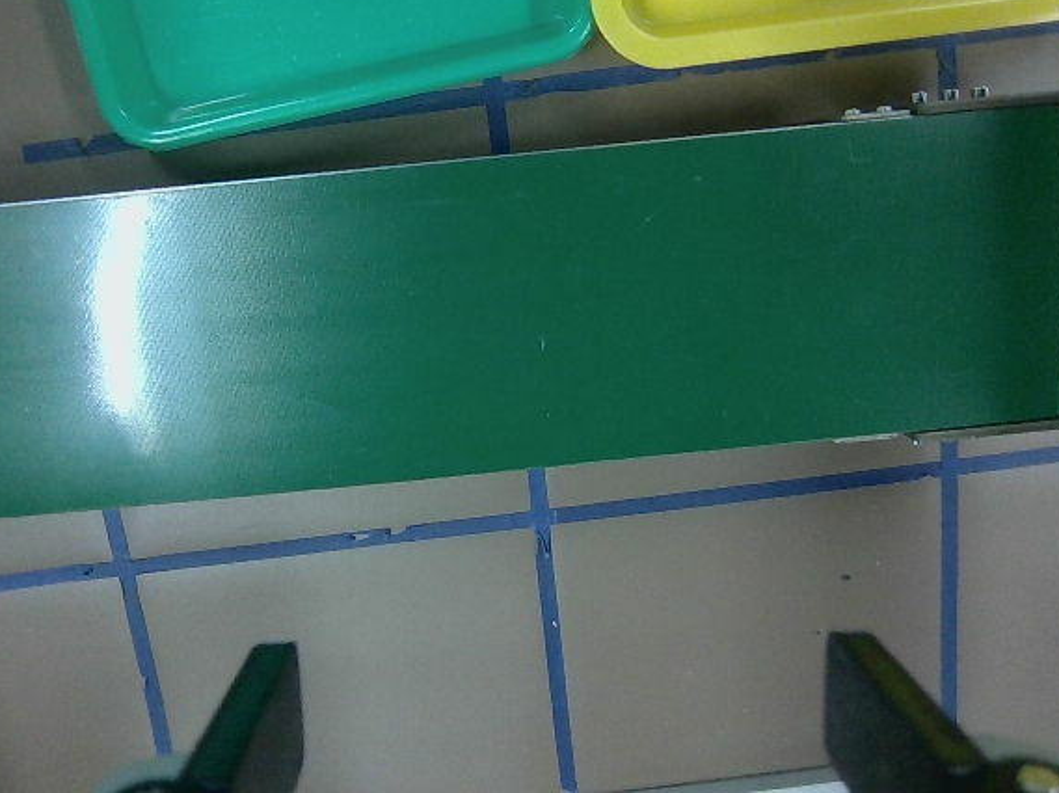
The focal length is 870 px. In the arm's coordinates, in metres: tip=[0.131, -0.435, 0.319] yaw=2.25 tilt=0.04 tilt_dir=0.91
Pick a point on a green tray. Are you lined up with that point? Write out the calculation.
Green tray: pixel (239, 15)
Going straight down, the gripper lands at: (514, 387)
Offset right in the image ≈ -0.134 m
Offset up in the image ≈ 0.184 m
Image right, in the arm's axes = (cos(yaw), sin(yaw)) = (cos(2.25), sin(2.25)) = (-0.628, 0.778)
Image up, in the arm's axes = (-sin(yaw), cos(yaw)) = (-0.778, -0.628)
Move = offset right · image right + offset up · image up = -0.134 · (-0.628, 0.778) + 0.184 · (-0.778, -0.628) = (-0.059, -0.220) m
Goal = tip + move = (0.131, -0.435) + (-0.059, -0.220) = (0.072, -0.655) m
Distance to move = √((-0.059)² + (-0.220)²) = 0.228 m
Lined up (within 0.02 m)? 0.228 ≥ 0.02, so no
